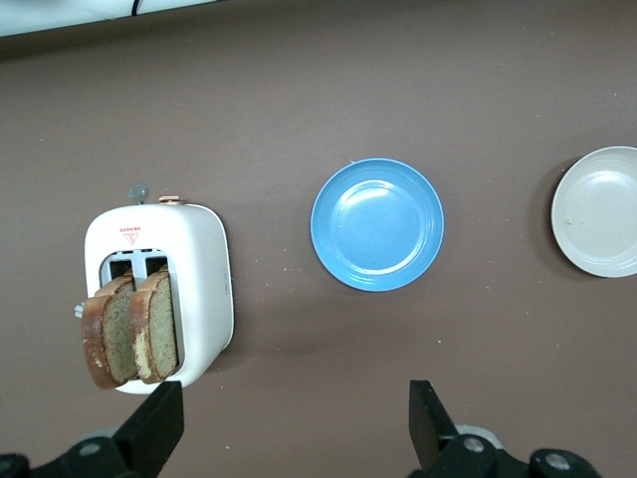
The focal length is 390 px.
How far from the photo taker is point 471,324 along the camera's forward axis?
0.61 metres

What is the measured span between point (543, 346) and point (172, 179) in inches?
25.28

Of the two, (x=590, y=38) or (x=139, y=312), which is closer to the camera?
(x=139, y=312)

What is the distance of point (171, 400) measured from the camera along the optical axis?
5.54 inches

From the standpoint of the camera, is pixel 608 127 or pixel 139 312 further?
pixel 608 127

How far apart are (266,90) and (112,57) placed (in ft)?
0.77

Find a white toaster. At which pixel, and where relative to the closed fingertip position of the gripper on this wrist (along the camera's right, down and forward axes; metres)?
[199, 269], offset (-0.134, -0.032, 0.288)

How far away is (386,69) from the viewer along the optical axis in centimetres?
58.3

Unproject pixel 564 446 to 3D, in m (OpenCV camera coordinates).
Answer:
(0.397, 0.332, 0.625)

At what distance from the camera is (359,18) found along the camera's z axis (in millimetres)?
577

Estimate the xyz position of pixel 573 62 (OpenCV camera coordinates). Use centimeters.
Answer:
(38.5, -27.7, 58.5)

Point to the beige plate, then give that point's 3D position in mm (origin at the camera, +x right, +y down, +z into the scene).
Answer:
(600, 211), at (434, -49, 594)

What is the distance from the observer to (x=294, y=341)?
1.998ft

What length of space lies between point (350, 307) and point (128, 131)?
43.5 centimetres

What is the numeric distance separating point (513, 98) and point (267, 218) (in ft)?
1.38

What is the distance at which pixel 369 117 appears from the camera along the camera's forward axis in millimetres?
587

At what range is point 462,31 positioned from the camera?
1.903 feet

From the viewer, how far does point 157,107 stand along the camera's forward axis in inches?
22.90

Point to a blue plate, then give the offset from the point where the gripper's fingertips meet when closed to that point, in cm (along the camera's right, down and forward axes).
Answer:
(376, 224), offset (9.4, -9.1, 42.7)
